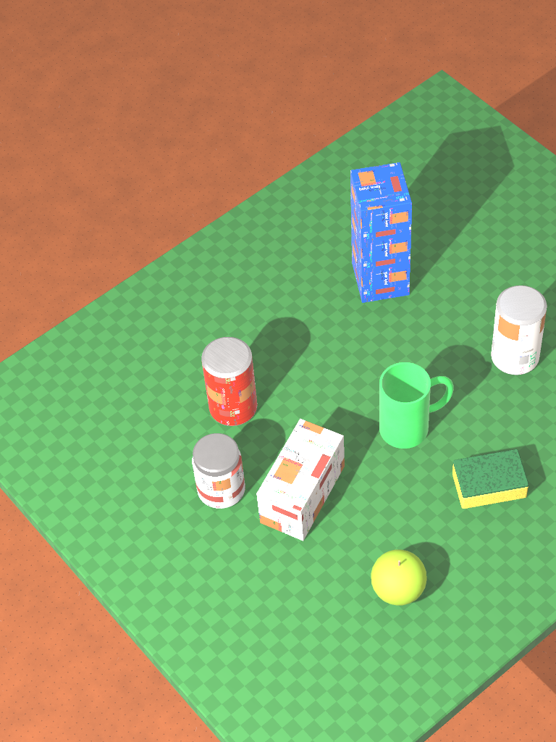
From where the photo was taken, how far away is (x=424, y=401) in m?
2.011

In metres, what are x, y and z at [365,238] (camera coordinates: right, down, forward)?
(0.119, -0.179, 2.111)

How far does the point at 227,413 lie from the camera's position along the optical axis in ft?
6.855

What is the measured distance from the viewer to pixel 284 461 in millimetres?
1992

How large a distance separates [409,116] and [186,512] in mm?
770

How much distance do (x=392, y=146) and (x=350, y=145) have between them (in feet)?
0.208

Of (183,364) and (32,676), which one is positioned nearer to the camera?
(183,364)

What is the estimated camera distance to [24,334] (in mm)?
3411

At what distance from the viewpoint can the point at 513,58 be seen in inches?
150.45

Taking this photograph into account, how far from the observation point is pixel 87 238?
140.17 inches

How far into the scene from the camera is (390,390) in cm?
207.3

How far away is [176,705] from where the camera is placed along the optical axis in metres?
2.899

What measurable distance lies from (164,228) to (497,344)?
158.5 cm

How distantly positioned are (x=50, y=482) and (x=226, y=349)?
0.297 meters

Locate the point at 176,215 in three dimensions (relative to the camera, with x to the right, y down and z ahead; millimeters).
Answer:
(-233, -356, 3586)

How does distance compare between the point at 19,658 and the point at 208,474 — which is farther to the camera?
the point at 19,658

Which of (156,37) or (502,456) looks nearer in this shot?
(502,456)
